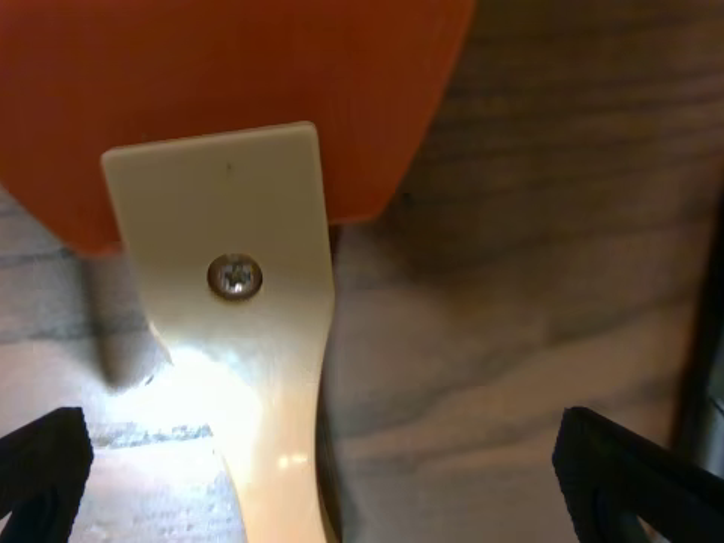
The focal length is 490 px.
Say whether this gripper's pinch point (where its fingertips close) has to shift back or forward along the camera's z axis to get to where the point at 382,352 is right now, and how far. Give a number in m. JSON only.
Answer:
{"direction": "forward", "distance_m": 0.017}

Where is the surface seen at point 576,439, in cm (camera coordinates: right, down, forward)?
(3.9, 3.0, 9.2)

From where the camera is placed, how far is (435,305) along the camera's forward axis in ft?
0.360

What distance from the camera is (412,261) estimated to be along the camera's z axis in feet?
0.344

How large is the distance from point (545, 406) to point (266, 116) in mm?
96

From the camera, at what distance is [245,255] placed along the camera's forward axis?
0.268ft

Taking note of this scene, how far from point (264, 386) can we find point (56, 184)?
5.2 centimetres

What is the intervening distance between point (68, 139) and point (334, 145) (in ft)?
0.145

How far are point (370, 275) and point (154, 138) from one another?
0.164ft

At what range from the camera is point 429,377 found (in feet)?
0.383

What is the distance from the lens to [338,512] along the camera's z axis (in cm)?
12.8

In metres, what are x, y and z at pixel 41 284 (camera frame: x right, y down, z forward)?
(-0.064, 0.003, 0.092)

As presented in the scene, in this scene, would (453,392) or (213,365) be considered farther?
(453,392)

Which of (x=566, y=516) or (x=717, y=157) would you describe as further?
(x=566, y=516)

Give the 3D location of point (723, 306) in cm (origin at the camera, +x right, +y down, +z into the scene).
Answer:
(8.3, 0.8, 12.0)

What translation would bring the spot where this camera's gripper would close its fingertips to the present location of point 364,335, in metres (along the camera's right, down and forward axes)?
(0.009, -0.020, 0.015)

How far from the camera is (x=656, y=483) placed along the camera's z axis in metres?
0.073

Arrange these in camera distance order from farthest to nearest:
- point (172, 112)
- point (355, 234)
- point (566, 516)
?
point (566, 516)
point (355, 234)
point (172, 112)

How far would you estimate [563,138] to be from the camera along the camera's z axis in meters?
0.100

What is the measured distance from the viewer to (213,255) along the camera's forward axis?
80 mm

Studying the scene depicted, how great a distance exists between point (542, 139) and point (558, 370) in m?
0.056

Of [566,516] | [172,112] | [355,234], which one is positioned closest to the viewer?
[172,112]

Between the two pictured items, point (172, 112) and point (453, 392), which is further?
point (453, 392)

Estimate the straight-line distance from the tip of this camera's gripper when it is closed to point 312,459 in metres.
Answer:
0.010

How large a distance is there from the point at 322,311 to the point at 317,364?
0.012 metres

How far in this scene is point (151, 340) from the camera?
0.101 metres

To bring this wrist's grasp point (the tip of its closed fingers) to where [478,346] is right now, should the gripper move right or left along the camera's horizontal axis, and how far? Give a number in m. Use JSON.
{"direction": "right", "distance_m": 0.035}
